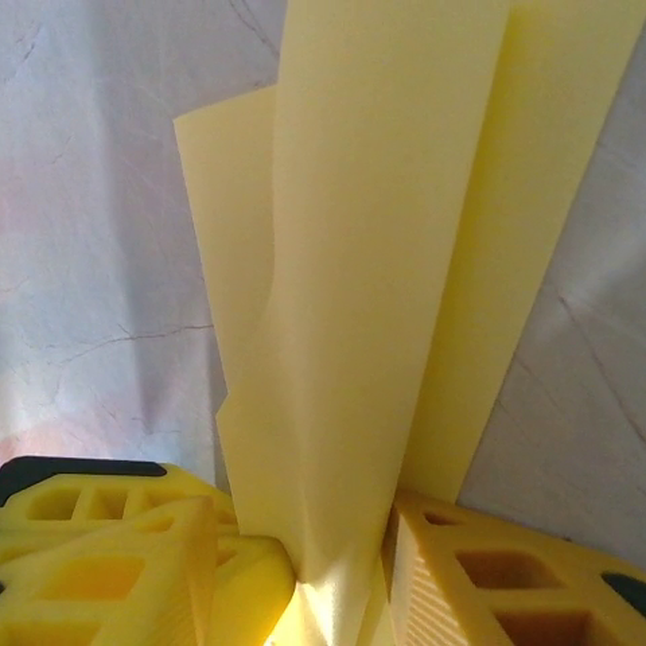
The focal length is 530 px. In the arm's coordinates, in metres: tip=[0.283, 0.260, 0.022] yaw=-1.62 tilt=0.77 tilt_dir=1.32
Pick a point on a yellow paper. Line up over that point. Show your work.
Yellow paper: at (567, 47)
Going straight down, the gripper lands at: (318, 510)
Offset right in the picture ≈ 0.033 m
Offset up in the picture ≈ 0.072 m
Picture right, in the arm's axes = (cos(yaw), sin(yaw)) = (cos(-1.62), sin(-1.62)) = (-0.049, -0.999)
Picture up, in the arm's axes = (-sin(yaw), cos(yaw)) = (0.999, -0.049)
Move = offset right * picture right + offset up * picture up = 0.033 * (-0.049, -0.999) + 0.072 * (0.999, -0.049) = (0.070, -0.036) m
Target = tip + move = (0.283, 0.260) + (0.070, -0.036) = (0.353, 0.224) m
Length of the move = sqrt(0.070^2 + (-0.036)^2) = 0.079 m
Lined up before moving (within 0.02 m)? 0.079 >= 0.02, so no
